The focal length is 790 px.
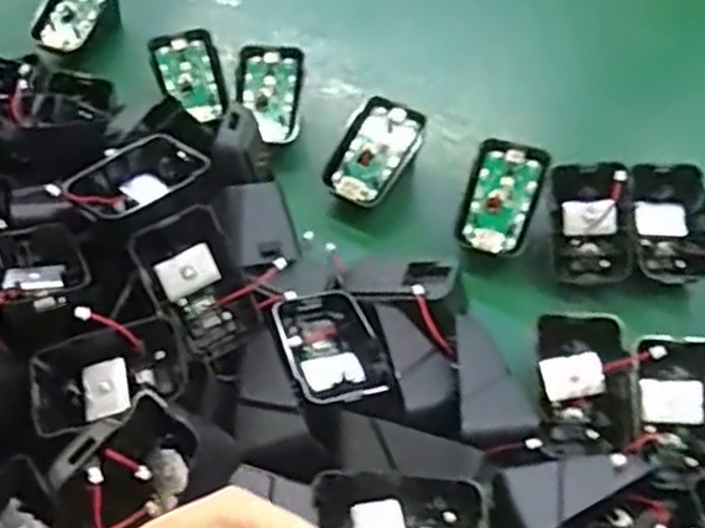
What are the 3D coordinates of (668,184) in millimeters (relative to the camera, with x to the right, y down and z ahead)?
(182, -45, 458)

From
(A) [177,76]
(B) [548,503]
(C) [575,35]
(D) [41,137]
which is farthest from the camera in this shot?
(C) [575,35]

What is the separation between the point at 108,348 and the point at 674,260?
312mm

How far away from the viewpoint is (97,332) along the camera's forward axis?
36.3cm

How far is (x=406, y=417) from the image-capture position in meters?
0.346

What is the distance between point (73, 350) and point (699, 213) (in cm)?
34.8

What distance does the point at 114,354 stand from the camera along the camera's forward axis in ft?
1.200

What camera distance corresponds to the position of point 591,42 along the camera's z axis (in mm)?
730

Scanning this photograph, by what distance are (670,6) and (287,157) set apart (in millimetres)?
412

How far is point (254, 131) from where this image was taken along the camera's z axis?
43.3 cm

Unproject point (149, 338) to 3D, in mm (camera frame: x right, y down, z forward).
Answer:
(-94, 34, 361)

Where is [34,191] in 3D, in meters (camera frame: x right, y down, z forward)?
(-0.170, -0.039, 0.419)

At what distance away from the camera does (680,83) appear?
0.714 m

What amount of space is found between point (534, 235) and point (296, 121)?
0.167 m

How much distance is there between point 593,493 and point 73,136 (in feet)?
1.056

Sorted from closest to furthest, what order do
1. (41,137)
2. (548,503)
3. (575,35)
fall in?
1. (548,503)
2. (41,137)
3. (575,35)

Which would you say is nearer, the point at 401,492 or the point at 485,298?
the point at 401,492

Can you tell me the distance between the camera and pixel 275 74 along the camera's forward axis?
0.518 metres

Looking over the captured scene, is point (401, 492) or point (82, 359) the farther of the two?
point (82, 359)

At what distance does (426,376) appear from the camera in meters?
0.361

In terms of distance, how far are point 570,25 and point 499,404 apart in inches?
19.15

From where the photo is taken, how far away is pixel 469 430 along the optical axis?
346mm

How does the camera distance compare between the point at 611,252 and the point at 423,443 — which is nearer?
the point at 423,443
